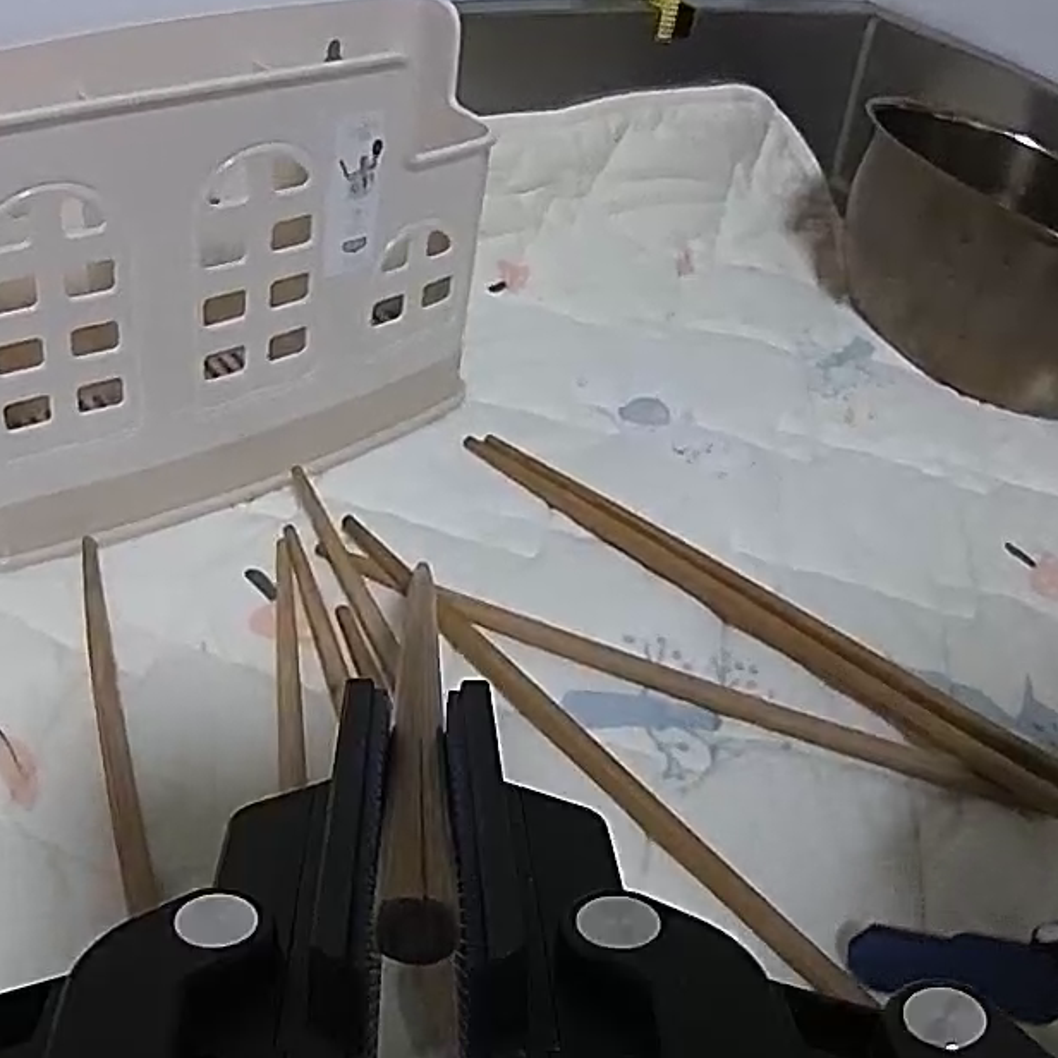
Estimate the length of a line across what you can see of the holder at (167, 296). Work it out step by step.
Physical span: about 15.4 cm
Opposite edges: (159, 25), (247, 494)
Span in pixels = sqrt((247 - 159)^2 + (494 - 25)^2) = 477 px
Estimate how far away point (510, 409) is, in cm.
39.9
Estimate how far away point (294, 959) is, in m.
0.08
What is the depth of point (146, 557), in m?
0.32
